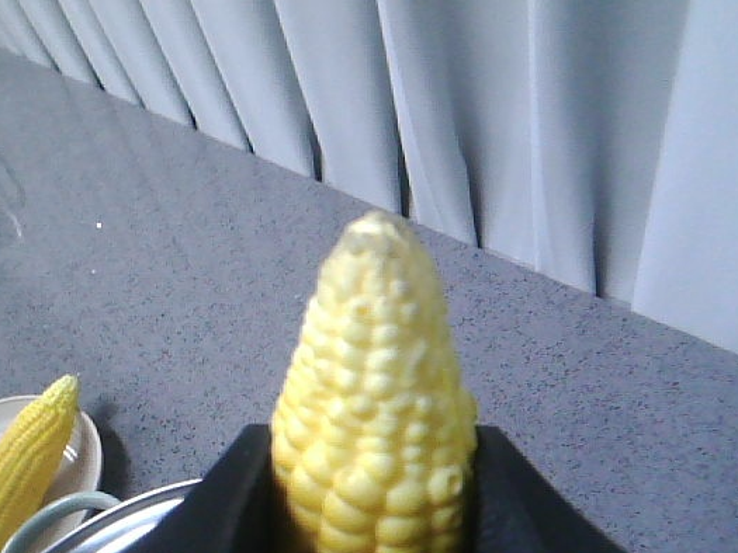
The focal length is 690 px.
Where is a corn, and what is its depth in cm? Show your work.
Location: (373, 420)
Edge pixels: (273, 436), (474, 439)
Span in pixels = √((474 - 273)² + (439 - 436)²) = 201 px
True span ≈ 3.1 cm
Distance = focal length · true span / span in pixels = 690 · 3.1 / 201 = 10.6 cm
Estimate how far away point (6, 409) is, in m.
0.560
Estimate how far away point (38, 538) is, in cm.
35.4
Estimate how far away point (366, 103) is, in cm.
60.4
